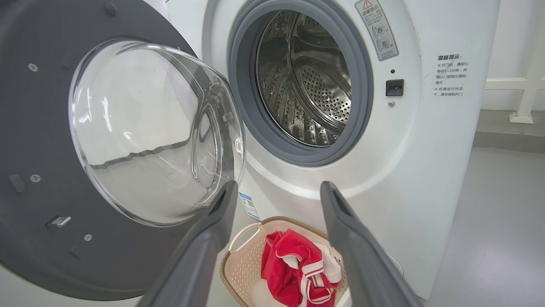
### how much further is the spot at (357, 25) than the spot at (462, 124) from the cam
approximately 1.5 inches

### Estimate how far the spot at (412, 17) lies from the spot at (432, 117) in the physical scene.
approximately 4.8 inches

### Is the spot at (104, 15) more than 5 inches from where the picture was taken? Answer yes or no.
yes

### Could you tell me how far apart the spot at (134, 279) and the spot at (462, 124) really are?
approximately 17.8 inches

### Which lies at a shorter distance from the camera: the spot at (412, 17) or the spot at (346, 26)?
the spot at (412, 17)

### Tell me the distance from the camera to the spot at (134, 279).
approximately 10.3 inches

